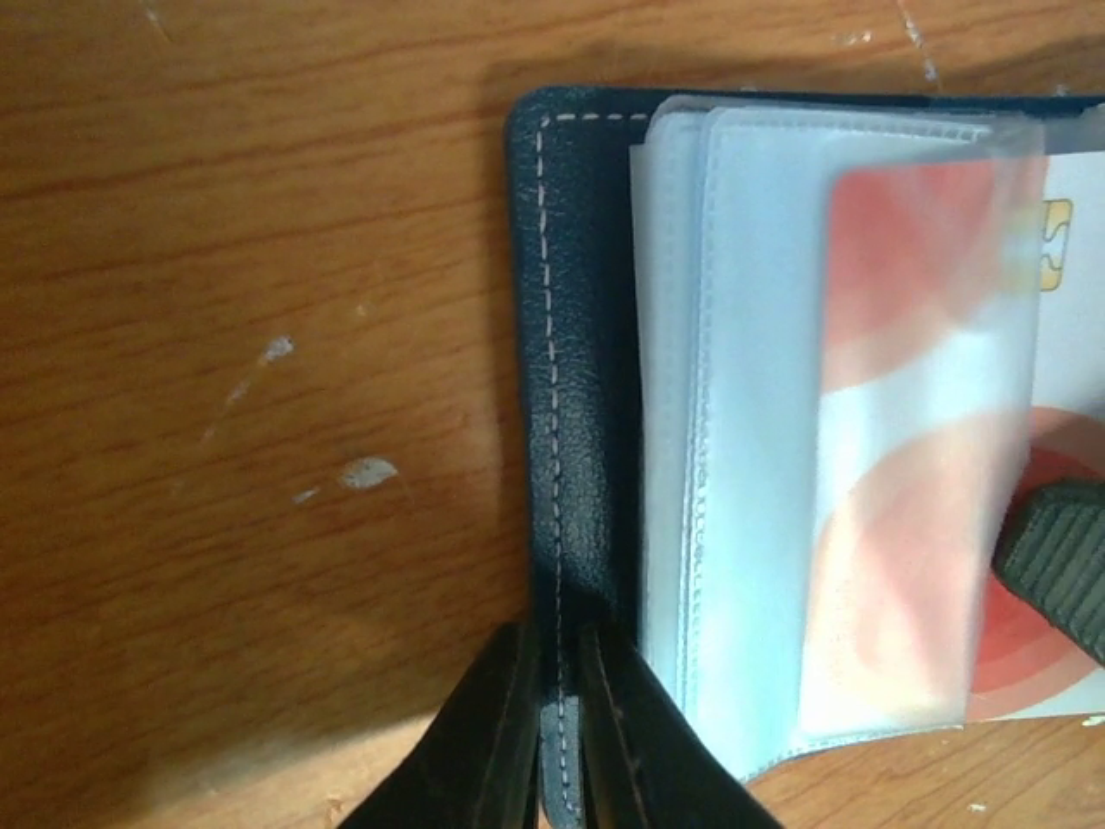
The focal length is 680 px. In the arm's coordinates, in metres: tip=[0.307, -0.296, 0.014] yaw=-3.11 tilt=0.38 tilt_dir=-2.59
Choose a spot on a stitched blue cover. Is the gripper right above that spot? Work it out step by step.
Stitched blue cover: pixel (570, 133)
Where the gripper would land: (556, 664)
Error right in the picture ≈ 0.002 m
Error up in the picture ≈ 0.069 m
Picture right, in the arm's axes = (cos(yaw), sin(yaw)) = (cos(-3.11), sin(-3.11)) = (-1.000, -0.032)
Picture up, in the arm's axes = (-sin(yaw), cos(yaw)) = (0.032, -1.000)
Move = error right * picture right + error up * picture up = 0.002 * (-1.000, -0.032) + 0.069 * (0.032, -1.000) = (0.000, -0.069) m
New position = tip + move = (0.307, -0.296) + (0.000, -0.069) = (0.307, -0.365) m
Length of the move = sqrt(0.000^2 + (-0.069)^2) = 0.069 m
Lined up (within 0.02 m)? 0.069 >= 0.02, so no
